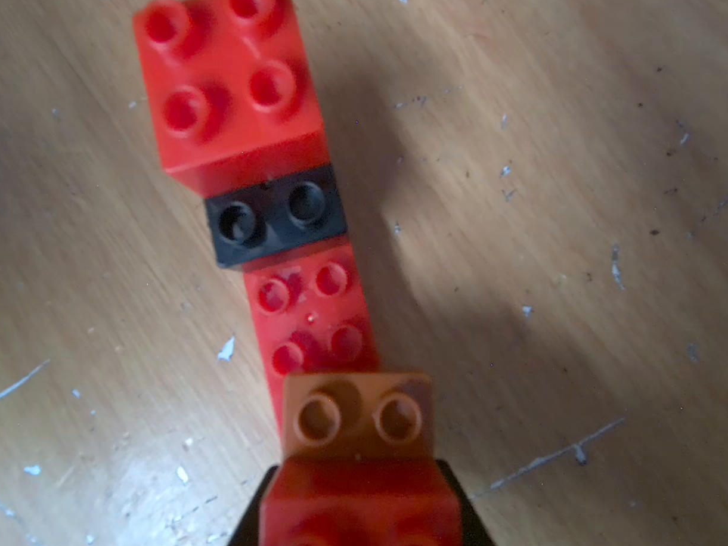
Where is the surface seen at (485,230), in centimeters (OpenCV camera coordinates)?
(3.9, -1.3, 13.3)

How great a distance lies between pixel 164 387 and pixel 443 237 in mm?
101

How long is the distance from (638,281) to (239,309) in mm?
129

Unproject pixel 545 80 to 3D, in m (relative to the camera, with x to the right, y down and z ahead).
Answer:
(0.061, -0.061, 0.136)

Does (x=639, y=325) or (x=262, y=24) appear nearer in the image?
(x=262, y=24)

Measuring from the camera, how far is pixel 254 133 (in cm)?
7.3

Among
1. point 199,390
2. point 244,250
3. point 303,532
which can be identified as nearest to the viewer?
point 303,532

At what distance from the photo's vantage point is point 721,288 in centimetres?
13.4

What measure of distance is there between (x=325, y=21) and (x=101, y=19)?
79mm

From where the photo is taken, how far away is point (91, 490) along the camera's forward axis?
0.409ft

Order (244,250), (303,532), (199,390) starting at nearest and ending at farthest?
(303,532) → (244,250) → (199,390)

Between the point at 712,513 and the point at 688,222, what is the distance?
0.275ft

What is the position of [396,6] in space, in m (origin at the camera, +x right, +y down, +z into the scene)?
(0.011, -0.086, 0.136)

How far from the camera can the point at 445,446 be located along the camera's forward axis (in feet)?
0.422

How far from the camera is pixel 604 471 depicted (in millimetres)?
130

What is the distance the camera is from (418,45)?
5.35 inches

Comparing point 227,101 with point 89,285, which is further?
point 89,285

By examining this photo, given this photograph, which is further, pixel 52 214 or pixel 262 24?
pixel 52 214

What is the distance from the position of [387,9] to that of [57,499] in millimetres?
185

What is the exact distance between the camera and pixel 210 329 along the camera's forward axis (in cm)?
12.8

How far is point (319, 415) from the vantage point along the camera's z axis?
0.082 metres

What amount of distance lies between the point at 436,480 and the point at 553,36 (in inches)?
5.39

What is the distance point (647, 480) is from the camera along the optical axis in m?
0.130
